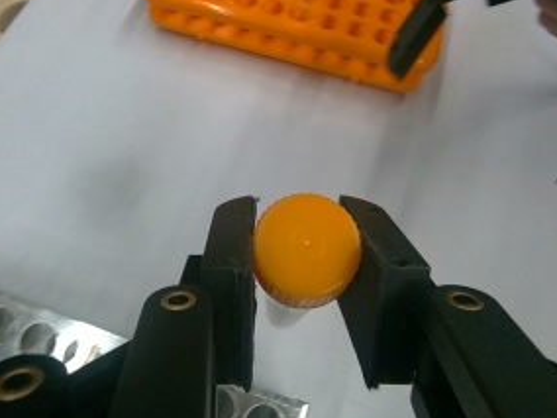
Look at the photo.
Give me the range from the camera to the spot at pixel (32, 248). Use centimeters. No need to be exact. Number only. 29
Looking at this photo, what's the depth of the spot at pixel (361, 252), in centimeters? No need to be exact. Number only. 8
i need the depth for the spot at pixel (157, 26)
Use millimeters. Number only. 376
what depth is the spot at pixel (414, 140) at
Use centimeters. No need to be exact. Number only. 35
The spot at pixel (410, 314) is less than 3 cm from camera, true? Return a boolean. false
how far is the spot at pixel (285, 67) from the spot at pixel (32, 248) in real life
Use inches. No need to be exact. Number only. 10
